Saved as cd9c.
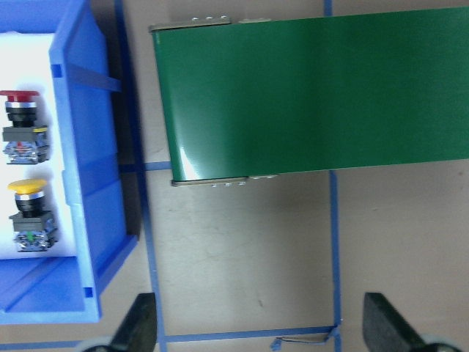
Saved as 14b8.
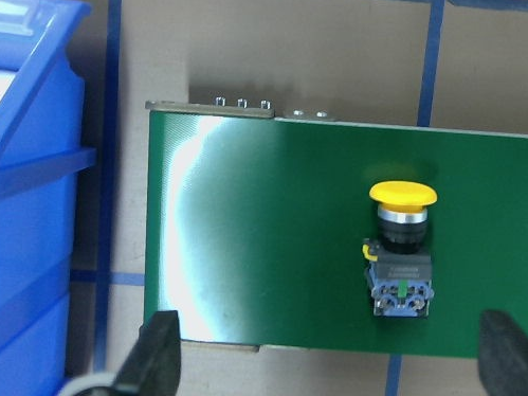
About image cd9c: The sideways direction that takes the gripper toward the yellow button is left.
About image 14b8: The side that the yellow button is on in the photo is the right.
